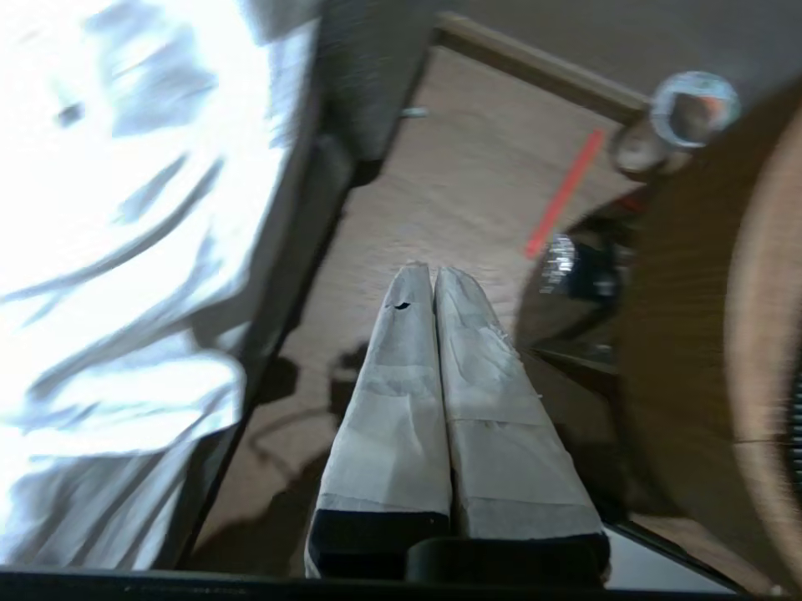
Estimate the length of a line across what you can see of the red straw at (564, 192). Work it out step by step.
Actual size ≈ 24.4 cm
Edge pixels: (527, 257), (601, 130)
Size in pixels = √((601 − 527)² + (257 − 130)²) = 147 px
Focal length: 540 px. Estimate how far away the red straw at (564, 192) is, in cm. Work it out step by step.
Depth = focal length × actual size ÷ size in pixels = 540 × 24.4 ÷ 147 = 89.6 cm
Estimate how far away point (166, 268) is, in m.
0.32
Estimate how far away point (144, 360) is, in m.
0.34
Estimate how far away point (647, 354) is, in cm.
37.3
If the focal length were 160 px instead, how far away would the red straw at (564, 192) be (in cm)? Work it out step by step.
Depth = focal length × actual size ÷ size in pixels = 160 × 24.4 ÷ 147 = 26.6 cm
